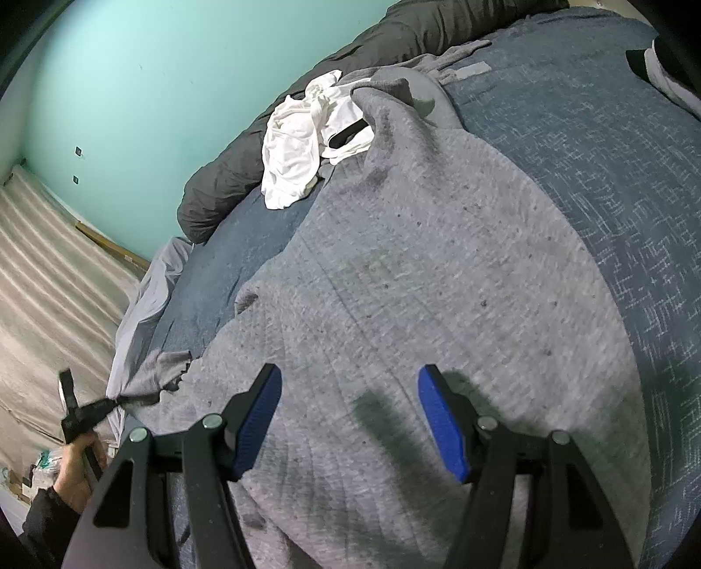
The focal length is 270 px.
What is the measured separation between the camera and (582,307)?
9.7 centimetres

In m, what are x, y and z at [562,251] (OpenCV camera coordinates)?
(0.118, -0.028, 0.115)

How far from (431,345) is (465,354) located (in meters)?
0.019

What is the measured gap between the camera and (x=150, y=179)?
1.089 metres

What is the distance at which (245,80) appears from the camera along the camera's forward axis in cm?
75.3

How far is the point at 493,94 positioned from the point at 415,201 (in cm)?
26.8

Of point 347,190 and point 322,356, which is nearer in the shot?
point 322,356

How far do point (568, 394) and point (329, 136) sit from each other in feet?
1.740

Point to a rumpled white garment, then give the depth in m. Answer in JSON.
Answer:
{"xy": [302, 145], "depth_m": 0.484}

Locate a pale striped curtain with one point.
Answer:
(48, 280)

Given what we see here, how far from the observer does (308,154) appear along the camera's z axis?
484 millimetres

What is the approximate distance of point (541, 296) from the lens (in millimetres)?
116

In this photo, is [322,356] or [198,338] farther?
[198,338]

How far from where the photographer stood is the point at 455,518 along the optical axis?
3.22 inches

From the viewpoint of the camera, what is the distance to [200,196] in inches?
35.05

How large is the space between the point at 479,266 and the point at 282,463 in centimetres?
16.5

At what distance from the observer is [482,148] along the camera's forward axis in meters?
0.197

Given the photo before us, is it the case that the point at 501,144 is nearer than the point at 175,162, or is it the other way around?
the point at 501,144

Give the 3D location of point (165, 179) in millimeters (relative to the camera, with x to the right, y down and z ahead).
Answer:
(-1014, -668, 1106)

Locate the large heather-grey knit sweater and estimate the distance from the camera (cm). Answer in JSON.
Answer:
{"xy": [438, 307], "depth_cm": 14.8}
